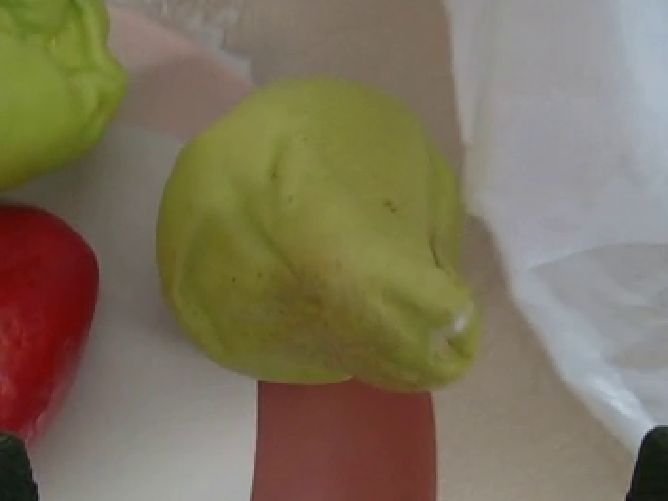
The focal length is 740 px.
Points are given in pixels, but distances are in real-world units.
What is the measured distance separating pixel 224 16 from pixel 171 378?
10.8 centimetres

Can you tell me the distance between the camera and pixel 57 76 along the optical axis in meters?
0.153

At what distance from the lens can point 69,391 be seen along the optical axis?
6.64 inches

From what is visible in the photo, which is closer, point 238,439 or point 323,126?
point 323,126

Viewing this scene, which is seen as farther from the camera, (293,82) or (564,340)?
(564,340)

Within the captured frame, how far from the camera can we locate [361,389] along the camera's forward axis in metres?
0.203

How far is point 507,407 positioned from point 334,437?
0.053 metres

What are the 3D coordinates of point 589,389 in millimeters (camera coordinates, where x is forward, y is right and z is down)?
(223, 76, 41)

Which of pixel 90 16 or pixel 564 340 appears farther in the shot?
pixel 564 340

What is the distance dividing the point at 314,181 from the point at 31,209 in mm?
80

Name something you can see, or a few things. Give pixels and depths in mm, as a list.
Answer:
- yellow-green pear-shaped fruit (314, 238): 134 mm

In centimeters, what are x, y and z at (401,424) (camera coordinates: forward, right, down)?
(20.4, 1.8, 4.7)

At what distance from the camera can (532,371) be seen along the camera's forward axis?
22.0 centimetres

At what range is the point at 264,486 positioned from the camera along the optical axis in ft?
0.632

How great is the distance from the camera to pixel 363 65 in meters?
0.228

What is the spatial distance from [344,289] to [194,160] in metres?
0.050

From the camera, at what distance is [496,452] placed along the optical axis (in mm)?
212

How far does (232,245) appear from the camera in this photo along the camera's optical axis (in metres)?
0.149
